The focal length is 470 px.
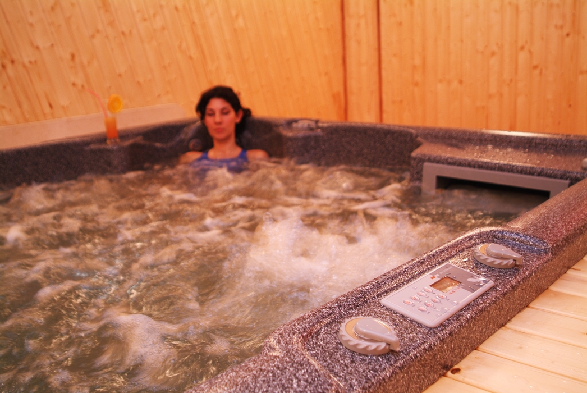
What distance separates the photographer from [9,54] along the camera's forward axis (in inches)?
96.6

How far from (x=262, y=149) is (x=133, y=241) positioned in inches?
49.9

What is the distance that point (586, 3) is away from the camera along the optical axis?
282cm

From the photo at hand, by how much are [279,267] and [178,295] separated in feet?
0.98

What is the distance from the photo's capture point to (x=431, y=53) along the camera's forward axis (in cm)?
350

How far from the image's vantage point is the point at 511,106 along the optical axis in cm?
326

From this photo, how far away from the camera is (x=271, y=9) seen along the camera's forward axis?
3.62 meters

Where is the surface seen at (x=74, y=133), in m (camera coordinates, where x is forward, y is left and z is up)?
(2.70, 1.26, 0.36)

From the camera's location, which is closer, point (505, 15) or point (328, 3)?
point (505, 15)

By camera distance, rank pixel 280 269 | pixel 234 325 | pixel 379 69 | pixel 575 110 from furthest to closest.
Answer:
pixel 379 69
pixel 575 110
pixel 280 269
pixel 234 325

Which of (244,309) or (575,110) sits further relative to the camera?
(575,110)

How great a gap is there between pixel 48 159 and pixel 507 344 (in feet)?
7.29

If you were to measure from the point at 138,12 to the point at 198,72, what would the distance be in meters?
0.54

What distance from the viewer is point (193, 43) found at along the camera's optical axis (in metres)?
3.18

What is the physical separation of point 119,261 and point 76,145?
1115 mm

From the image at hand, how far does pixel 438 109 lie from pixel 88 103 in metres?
2.46

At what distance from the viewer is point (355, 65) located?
13.3ft

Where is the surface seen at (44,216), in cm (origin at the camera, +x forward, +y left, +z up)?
(191, 102, -8)

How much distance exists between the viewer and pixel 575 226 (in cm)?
101

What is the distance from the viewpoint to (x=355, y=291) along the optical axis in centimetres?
80

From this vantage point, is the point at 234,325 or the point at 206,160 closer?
the point at 234,325

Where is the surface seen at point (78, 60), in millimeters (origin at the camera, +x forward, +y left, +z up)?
(2688, 1238, 779)

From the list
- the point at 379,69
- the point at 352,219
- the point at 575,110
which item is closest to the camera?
the point at 352,219
